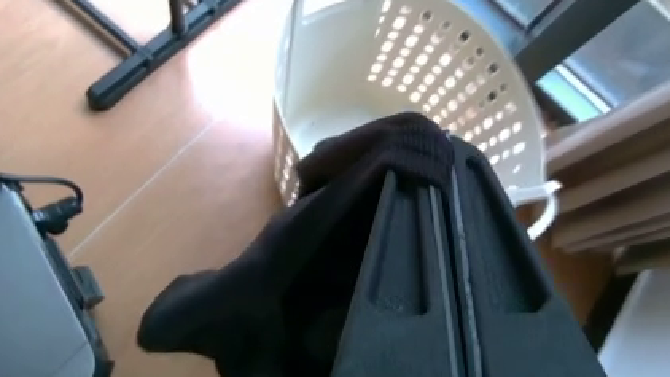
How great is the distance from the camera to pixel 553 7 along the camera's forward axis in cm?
104.4

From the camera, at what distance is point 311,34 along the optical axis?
2.513 feet

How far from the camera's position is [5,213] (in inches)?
24.69

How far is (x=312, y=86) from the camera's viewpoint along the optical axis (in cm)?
94.1

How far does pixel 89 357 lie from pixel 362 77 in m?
0.636

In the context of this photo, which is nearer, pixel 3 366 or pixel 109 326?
pixel 3 366

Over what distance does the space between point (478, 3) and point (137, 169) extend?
0.793 m

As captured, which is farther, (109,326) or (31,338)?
(109,326)

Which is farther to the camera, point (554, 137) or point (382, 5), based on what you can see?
point (554, 137)

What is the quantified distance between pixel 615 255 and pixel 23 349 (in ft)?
3.498

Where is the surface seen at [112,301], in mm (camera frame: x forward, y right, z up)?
(870, -353, -180)

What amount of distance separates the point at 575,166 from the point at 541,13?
1.251 ft

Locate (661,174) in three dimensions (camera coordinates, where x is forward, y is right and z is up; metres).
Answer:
(0.762, 0.518, 0.022)

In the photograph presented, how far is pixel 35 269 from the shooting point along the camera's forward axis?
616 millimetres

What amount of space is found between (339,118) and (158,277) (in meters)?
0.430

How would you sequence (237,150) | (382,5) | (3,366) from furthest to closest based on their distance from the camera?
(237,150) → (382,5) → (3,366)

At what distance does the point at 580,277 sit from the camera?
1.071 meters

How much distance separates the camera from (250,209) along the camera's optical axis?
0.955 meters

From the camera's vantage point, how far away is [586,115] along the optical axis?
111.1 centimetres

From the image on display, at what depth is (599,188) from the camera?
867mm

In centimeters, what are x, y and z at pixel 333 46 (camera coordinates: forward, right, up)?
(85.3, -0.2, 23.4)

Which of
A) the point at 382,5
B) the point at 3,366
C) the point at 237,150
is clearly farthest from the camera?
the point at 237,150

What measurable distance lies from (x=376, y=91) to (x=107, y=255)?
0.556 metres
